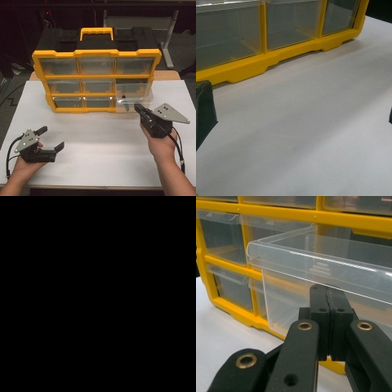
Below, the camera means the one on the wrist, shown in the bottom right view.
Query: Which is the closer of the two, the drawer located at (365, 278) or the spot at pixel (197, 354)? Answer in JSON.
Result: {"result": "drawer located at (365, 278)"}
Query: Find the depth of the spot at pixel (370, 352). I need it in inches. Roughly is fine. Answer in JSON.
Result: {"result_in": 2}
Query: At what distance from the camera does the spot at pixel (217, 347) appear (inches)? Roughly is fine. Answer in JSON.
Result: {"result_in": 12}
Query: Distance of the spot at pixel (197, 309) from the lens (inches)? Roughly is fine. Answer in JSON.
Result: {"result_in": 16}
